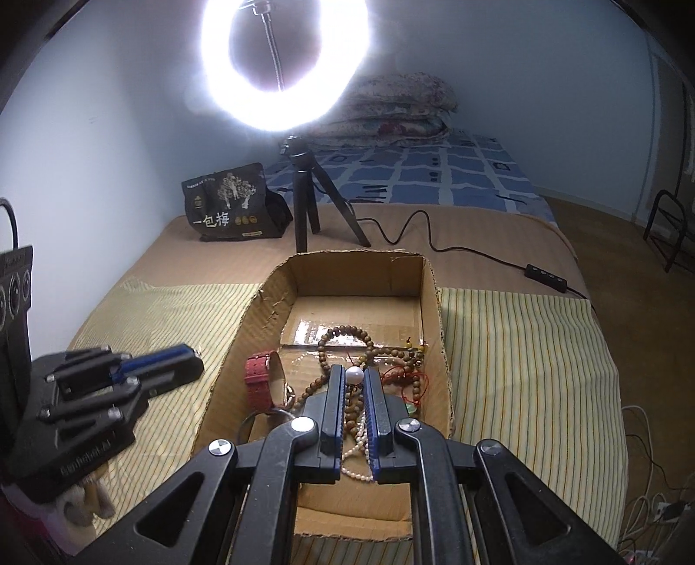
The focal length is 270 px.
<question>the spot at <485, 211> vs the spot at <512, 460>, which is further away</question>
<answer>The more distant is the spot at <485, 211>.</answer>
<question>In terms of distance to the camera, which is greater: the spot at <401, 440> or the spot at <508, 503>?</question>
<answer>The spot at <401, 440> is further away.</answer>
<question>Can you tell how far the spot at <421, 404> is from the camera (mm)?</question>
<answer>The spot at <421, 404> sits about 215 millimetres away.</answer>
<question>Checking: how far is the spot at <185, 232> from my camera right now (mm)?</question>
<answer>About 600 millimetres from the camera.</answer>
